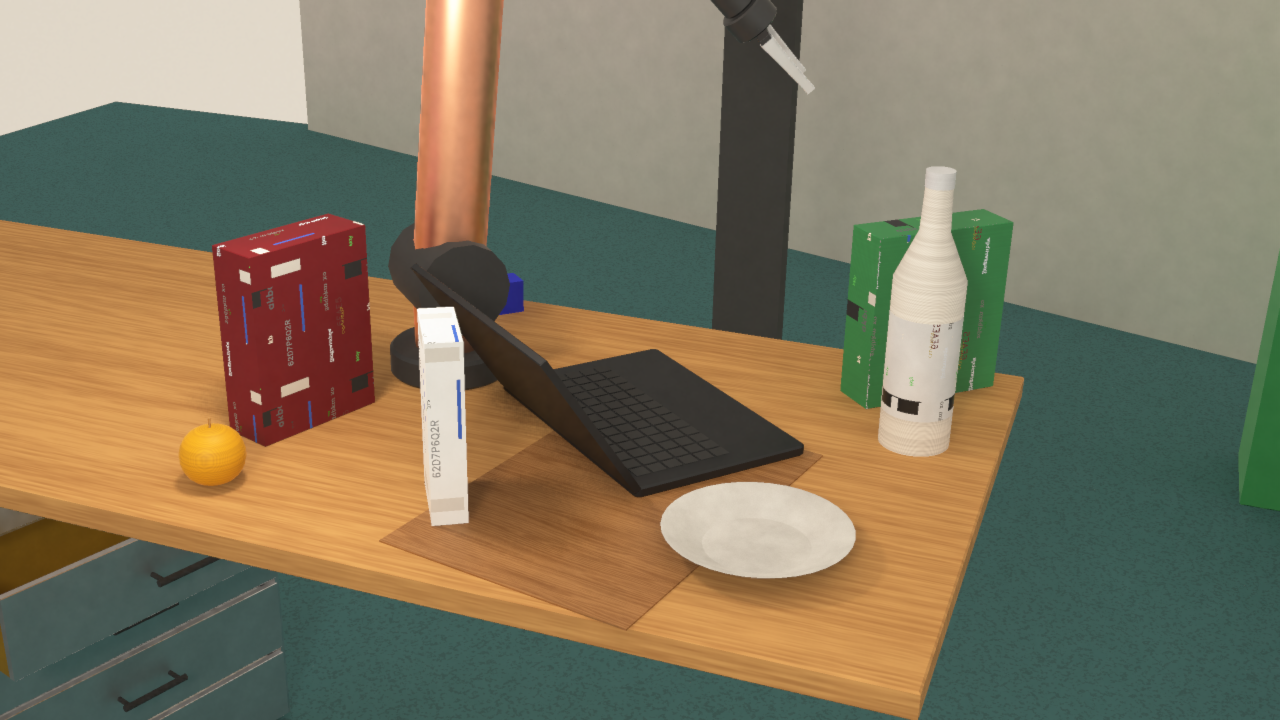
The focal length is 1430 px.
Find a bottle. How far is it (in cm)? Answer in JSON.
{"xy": [924, 330], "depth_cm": 146.2}
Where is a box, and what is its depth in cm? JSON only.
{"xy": [443, 415], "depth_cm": 131.2}
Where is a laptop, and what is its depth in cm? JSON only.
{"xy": [628, 407], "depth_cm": 158.3}
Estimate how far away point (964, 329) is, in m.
1.64
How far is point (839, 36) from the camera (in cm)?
480.8
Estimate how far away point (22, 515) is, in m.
2.06
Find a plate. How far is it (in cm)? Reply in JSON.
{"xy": [758, 530], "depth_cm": 135.2}
